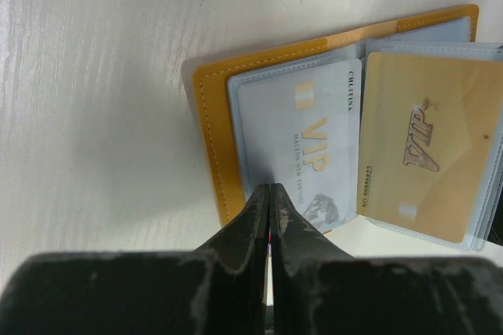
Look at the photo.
(1) If you stood where the camera is, facing the same way, which way, right or left, would you turn your head to look straight at the gold card at pixel column 434, row 96?
[A] left [B] right
Solution: B
(2) In the horizontal range covered by the credit card at pixel column 299, row 105 and the gold card at pixel column 434, row 96, is the gold card at pixel column 434, row 96 at the left or right end?
[A] right [B] left
Solution: A
